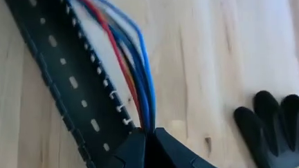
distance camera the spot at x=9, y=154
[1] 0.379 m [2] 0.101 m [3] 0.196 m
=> 3
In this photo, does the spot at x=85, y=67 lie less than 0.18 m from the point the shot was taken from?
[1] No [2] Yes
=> 1
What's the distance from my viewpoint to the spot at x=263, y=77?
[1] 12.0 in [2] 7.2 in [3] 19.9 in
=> 1
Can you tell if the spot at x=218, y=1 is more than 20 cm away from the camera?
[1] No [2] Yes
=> 2
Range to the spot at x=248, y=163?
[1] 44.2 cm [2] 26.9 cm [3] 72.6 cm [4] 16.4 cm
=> 2
